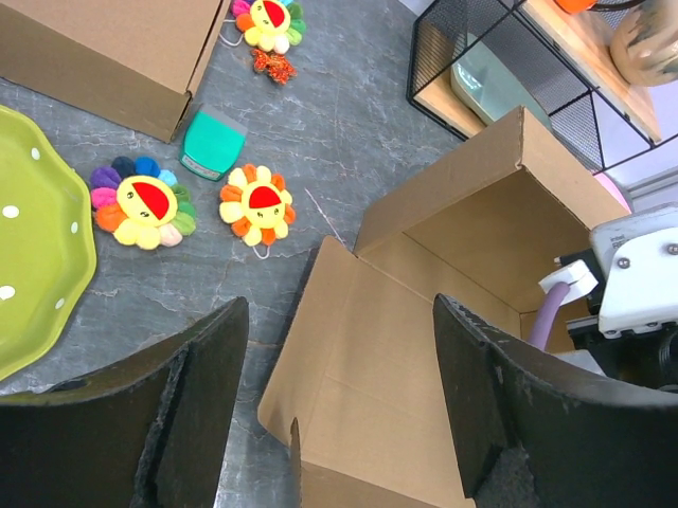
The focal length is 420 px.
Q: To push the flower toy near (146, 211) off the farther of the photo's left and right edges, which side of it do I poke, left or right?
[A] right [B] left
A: [B] left
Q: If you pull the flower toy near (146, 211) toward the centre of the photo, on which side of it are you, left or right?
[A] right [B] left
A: [A] right
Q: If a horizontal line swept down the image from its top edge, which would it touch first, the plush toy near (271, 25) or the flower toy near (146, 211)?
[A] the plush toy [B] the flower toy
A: [A] the plush toy
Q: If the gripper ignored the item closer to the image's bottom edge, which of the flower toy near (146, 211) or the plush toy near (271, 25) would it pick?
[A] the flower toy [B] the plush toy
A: [B] the plush toy
